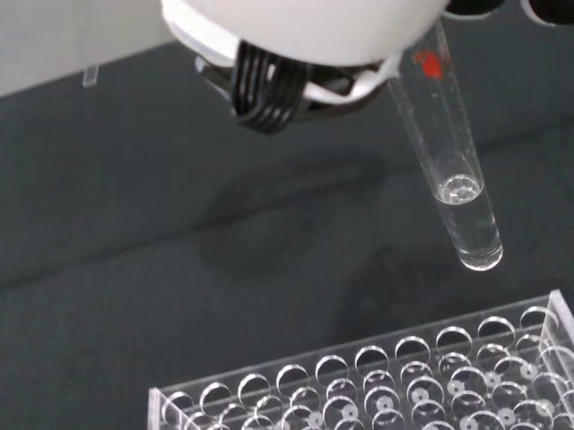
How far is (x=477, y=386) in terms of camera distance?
1.189 feet

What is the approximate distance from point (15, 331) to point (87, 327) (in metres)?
0.071

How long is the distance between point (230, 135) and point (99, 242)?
175mm

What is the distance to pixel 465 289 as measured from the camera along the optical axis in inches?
16.36

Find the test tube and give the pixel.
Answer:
[453, 171]

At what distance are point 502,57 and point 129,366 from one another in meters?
0.466

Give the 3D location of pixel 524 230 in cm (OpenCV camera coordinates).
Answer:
(18.5, 1.2, 43.6)

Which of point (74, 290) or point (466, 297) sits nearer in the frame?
point (466, 297)

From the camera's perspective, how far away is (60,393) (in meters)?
0.441

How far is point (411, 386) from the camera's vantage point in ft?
1.215

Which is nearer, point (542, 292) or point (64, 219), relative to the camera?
point (542, 292)

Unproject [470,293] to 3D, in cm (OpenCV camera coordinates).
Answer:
(13.6, 5.8, 41.3)

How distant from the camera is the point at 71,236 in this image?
1.804 ft

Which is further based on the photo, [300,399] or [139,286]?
[139,286]

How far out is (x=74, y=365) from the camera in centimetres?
45.4

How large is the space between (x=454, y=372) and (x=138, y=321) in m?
0.258

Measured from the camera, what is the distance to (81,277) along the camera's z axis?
1.685 ft

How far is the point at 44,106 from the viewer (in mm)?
713
